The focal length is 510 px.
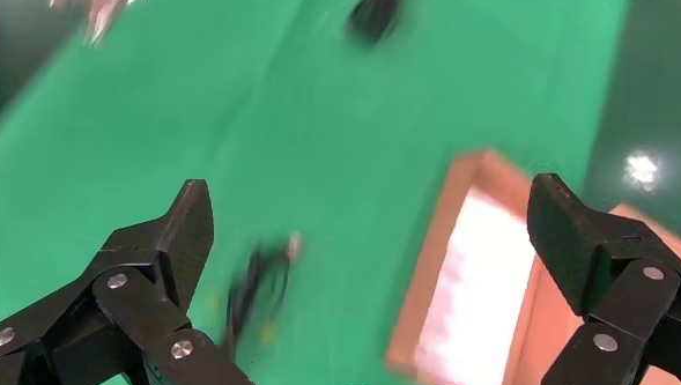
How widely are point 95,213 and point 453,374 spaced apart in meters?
0.39

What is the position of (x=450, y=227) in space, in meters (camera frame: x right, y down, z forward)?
(0.120, 0.038, 0.557)

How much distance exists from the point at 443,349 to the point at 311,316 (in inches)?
6.12

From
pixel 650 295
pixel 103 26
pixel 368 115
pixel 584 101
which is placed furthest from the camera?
pixel 584 101

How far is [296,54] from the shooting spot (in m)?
0.51

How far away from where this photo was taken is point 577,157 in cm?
69.2

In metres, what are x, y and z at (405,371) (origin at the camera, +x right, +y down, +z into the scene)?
(0.064, 0.179, 0.514)

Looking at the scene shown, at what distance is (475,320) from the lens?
566 mm

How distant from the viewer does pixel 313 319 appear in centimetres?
48.2

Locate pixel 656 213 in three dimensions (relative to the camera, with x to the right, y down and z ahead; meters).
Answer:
(0.475, 0.031, 0.761)

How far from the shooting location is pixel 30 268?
15.00 inches

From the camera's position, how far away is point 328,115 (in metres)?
0.52

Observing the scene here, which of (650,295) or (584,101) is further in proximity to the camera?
(584,101)

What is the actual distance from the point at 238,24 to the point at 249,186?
0.16 m

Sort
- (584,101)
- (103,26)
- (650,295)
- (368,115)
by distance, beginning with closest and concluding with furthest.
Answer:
(650,295) → (103,26) → (368,115) → (584,101)

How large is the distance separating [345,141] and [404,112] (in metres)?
0.09

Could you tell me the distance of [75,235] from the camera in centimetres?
39.7

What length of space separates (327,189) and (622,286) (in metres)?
0.41

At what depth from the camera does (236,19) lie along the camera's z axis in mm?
482

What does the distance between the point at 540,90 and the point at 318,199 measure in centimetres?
36.8

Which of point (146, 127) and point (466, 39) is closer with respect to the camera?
point (146, 127)

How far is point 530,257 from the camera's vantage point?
0.62 meters

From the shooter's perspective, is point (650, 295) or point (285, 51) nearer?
point (650, 295)
